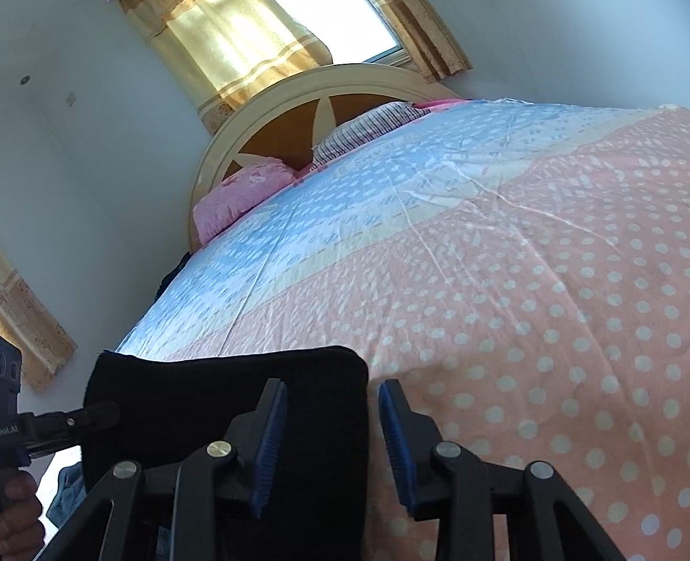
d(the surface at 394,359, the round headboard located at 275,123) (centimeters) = 182.2
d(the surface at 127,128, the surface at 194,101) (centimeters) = 56.6
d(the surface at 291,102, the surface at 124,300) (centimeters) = 168.4
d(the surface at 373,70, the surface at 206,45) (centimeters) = 103.3
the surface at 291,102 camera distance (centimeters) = 163.3
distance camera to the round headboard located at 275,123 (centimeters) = 168.9
